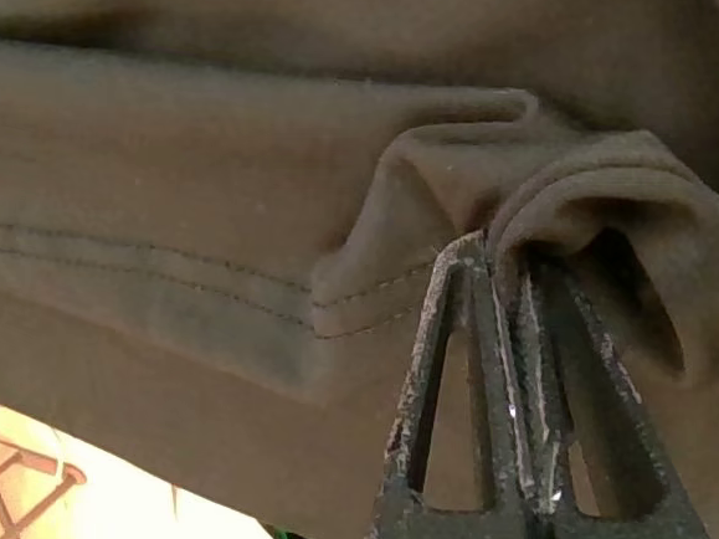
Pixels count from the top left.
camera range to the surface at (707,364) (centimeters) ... 12
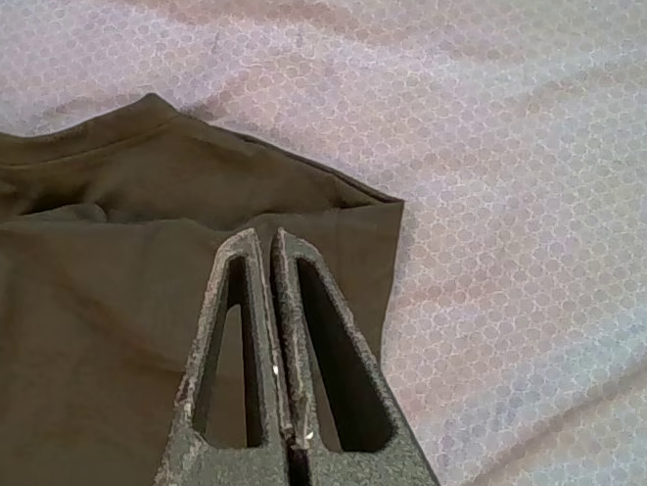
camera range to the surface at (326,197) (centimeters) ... 35
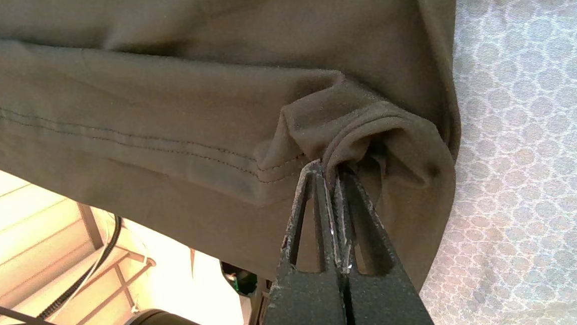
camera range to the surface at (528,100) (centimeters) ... 11
